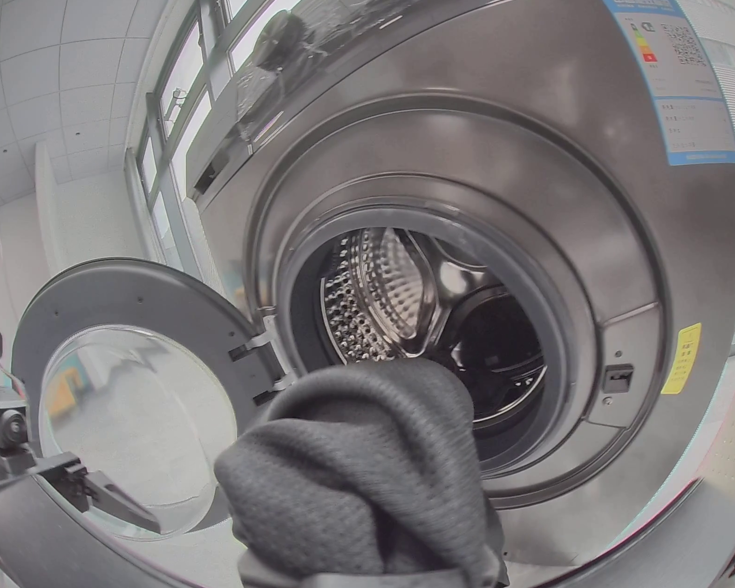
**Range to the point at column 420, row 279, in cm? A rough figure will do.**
Around 49 centimeters.

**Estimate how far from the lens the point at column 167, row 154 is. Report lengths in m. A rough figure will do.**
Around 1.80 meters.

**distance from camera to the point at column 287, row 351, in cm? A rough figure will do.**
Around 33 centimeters.

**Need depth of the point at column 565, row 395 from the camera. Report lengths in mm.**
Around 145 millimeters.

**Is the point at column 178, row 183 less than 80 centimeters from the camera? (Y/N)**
N.

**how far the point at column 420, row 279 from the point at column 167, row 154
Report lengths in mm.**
Around 2890 millimeters.

